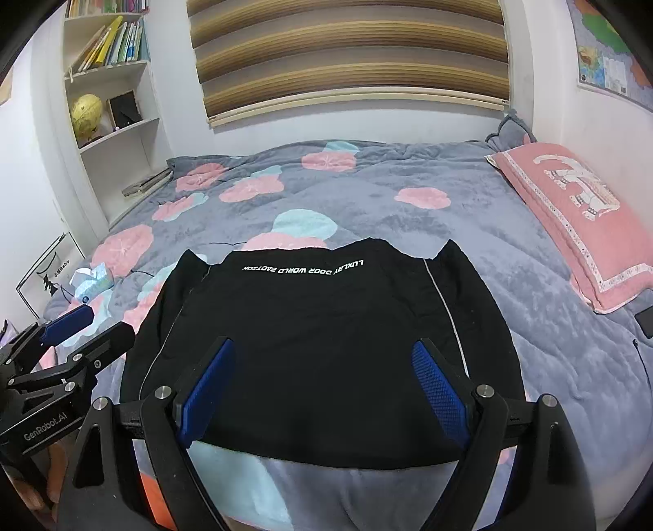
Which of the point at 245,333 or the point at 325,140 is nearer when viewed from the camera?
the point at 245,333

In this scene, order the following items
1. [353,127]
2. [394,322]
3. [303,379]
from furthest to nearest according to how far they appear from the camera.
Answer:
[353,127] → [394,322] → [303,379]

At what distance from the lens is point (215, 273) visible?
370mm

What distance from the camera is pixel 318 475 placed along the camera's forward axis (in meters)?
0.20

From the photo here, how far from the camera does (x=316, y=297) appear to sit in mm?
304

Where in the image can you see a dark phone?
[645, 321]

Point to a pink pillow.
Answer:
(571, 213)

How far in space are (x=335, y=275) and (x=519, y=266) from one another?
1.259 ft

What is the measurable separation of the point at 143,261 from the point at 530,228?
1.06m

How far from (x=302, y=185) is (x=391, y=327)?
0.65 meters

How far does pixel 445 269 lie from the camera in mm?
349

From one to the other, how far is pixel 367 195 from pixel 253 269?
45.3 centimetres

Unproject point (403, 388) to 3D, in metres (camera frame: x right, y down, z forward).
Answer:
(0.076, 0.113, 0.218)

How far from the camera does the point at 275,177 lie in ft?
2.83

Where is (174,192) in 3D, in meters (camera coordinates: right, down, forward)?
(-0.707, -0.370, 0.981)

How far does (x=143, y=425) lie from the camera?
0.05 metres

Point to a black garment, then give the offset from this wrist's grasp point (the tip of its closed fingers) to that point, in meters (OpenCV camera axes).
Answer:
(327,311), offset (0.001, 0.008, 0.157)

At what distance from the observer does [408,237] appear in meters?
0.52

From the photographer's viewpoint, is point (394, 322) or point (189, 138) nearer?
point (394, 322)

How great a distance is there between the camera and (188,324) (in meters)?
0.30
